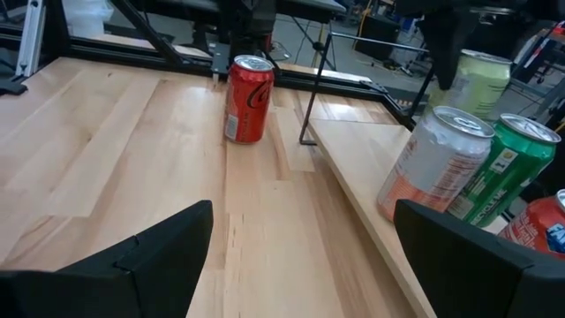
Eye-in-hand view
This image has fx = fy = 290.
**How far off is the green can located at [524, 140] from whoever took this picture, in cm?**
26.4

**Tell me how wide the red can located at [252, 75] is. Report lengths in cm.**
6.0

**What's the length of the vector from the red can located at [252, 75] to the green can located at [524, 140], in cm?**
30.9

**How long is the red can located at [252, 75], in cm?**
12.9

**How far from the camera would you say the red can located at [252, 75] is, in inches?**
15.1

